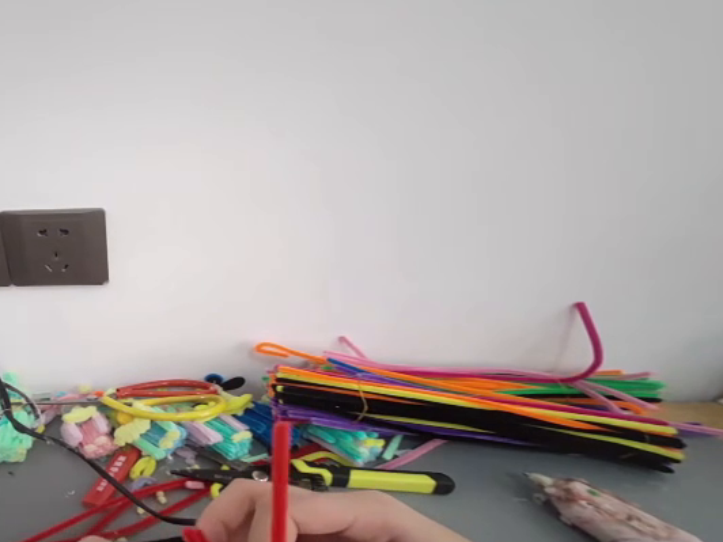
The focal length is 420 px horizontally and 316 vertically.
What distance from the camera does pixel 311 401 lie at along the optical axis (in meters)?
0.346

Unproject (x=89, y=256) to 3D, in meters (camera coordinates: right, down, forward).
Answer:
(-0.197, -0.024, 0.303)

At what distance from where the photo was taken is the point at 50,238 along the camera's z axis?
0.279 m

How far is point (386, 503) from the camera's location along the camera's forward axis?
19.4 cm

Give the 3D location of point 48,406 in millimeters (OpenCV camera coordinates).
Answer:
(-265, 169, 318)

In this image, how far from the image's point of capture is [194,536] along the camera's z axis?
15.2cm

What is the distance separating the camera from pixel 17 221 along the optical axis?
0.262 meters

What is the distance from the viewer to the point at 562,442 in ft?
1.496

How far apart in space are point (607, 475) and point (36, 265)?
0.496 metres

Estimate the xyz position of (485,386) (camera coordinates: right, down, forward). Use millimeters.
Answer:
(101, 140, 491)

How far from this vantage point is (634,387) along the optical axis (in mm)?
536

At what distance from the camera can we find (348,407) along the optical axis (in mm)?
361

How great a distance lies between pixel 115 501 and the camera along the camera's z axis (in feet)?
0.822
